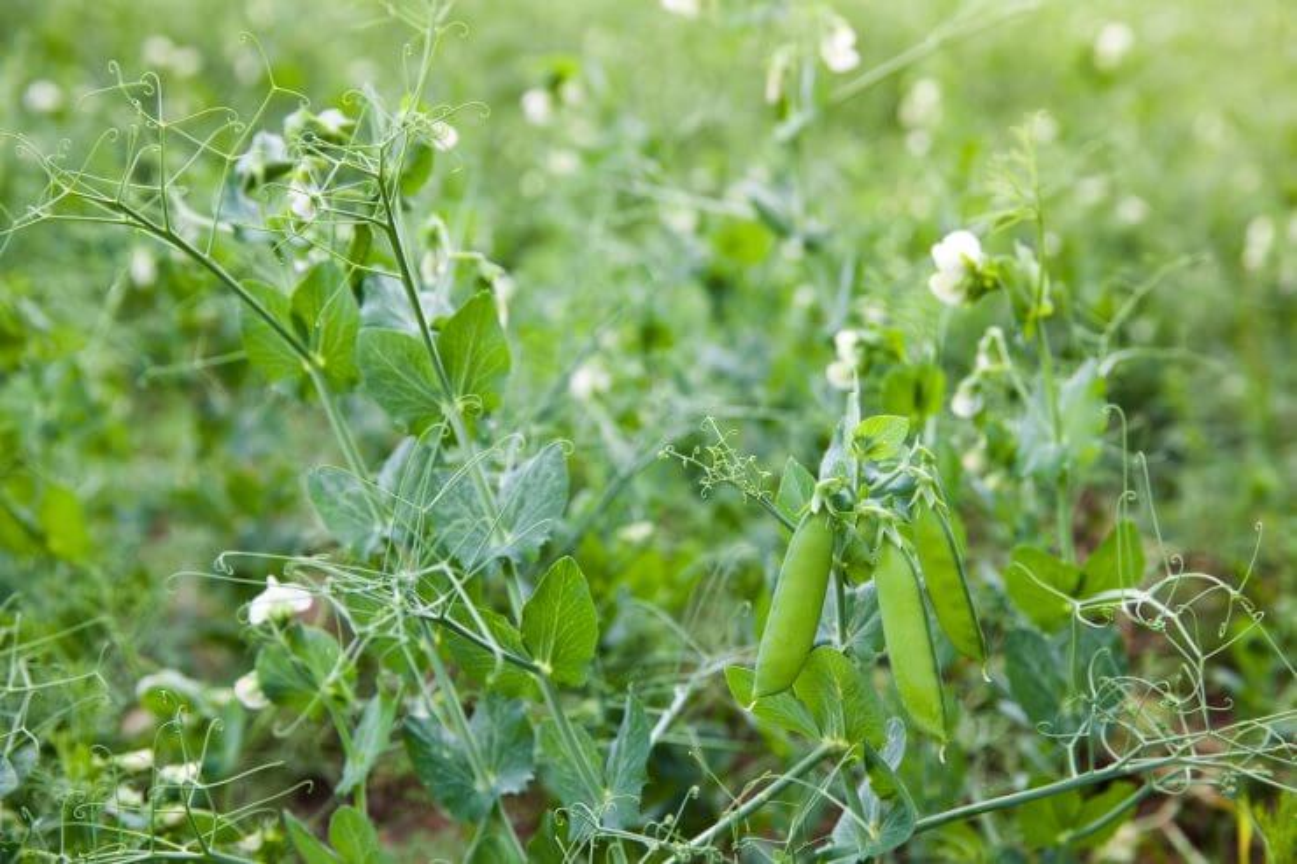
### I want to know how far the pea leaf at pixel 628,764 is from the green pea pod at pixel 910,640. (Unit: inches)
around 5.0 inches

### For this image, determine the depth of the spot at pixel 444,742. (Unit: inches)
around 29.7 inches

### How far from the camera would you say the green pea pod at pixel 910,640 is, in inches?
around 25.1 inches

